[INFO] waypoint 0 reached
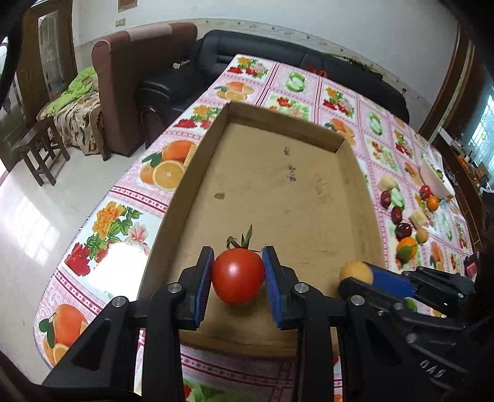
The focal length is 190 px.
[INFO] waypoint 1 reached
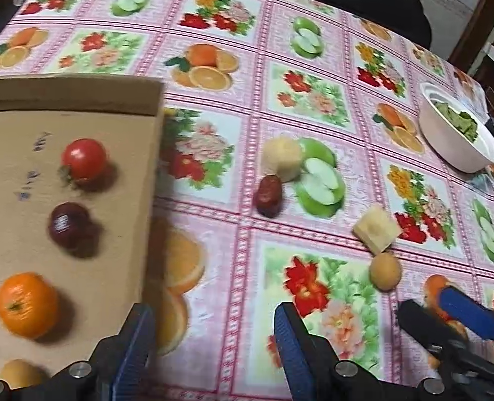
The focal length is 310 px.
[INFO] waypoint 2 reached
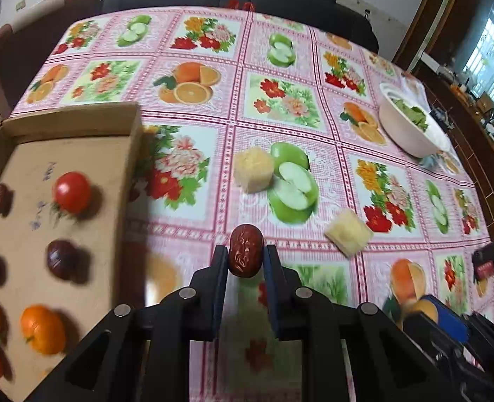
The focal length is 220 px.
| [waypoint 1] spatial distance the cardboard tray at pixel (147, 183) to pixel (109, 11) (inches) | 12.3 |
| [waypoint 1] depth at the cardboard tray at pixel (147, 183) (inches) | 6.8 |
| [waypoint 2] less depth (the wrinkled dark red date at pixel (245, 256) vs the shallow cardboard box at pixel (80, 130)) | wrinkled dark red date |
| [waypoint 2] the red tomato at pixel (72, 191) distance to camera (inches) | 4.6 |
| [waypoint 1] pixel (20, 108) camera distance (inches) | 8.8 |
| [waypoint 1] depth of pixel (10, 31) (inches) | 11.1 |
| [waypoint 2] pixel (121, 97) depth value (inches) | 8.0 |
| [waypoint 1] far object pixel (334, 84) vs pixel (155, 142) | pixel (334, 84) |
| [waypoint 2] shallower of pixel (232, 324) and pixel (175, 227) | pixel (232, 324) |
